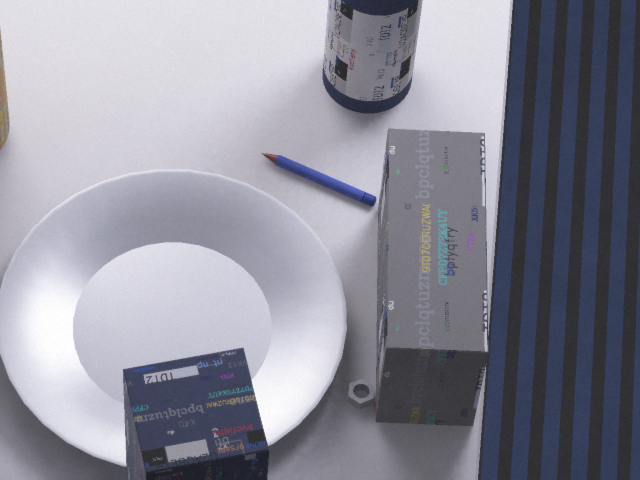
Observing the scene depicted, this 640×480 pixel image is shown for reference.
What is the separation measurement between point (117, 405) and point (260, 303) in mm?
120

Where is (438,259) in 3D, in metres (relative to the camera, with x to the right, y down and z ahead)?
(0.074, 0.012, 1.576)

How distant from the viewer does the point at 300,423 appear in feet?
5.313

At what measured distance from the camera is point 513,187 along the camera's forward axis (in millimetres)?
2836

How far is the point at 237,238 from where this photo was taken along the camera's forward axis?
168.1 cm

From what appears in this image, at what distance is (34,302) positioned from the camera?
1.642 m

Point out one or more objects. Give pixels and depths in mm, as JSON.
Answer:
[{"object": "nut", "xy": [360, 401], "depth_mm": 1620}, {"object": "plate", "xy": [167, 300], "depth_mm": 1658}]

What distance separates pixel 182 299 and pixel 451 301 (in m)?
0.198

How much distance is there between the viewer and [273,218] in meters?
1.681

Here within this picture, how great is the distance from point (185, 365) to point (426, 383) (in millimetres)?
217

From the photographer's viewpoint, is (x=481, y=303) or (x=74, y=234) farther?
(x=74, y=234)

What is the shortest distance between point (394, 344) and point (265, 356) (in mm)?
127

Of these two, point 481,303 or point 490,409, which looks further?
point 490,409

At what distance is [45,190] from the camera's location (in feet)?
5.591

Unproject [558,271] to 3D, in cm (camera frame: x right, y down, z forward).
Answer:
(26.2, 3.5, 278.0)

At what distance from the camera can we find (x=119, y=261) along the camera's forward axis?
167.3 centimetres

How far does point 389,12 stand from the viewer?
1.654 m

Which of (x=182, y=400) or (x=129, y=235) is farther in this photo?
(x=129, y=235)
